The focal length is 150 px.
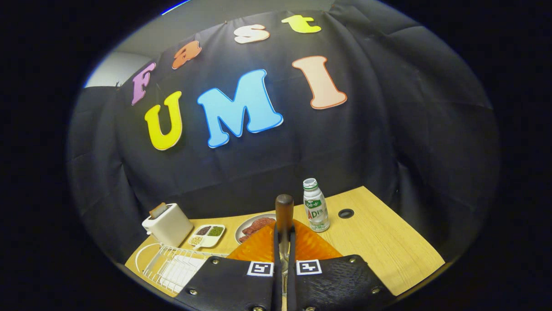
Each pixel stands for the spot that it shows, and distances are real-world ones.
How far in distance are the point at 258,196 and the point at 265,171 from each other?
0.135m

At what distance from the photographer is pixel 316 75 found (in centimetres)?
53.7

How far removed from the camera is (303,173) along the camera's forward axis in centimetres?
60.2

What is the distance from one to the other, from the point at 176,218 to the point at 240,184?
1.159 ft

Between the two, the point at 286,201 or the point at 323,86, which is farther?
the point at 323,86

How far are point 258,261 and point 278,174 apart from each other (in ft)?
1.781

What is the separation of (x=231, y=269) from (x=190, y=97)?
30.74 inches

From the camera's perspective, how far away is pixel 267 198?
0.627m

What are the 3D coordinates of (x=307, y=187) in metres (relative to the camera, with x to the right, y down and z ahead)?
(0.076, 0.090, 0.353)

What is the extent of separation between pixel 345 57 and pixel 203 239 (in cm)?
111.0

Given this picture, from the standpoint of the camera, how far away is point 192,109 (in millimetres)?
604

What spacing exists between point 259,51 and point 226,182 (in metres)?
0.723

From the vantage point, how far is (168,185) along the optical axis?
25.90 inches

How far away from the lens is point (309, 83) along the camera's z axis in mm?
547

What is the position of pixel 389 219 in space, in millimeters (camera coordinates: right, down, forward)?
(330, 210, 305)

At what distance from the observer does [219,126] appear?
1.998 ft

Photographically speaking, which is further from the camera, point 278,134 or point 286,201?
point 278,134

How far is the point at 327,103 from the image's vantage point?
0.554 metres

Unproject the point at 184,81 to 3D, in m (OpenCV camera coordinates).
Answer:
(-0.491, -0.451, 0.585)

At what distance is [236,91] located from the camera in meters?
0.577
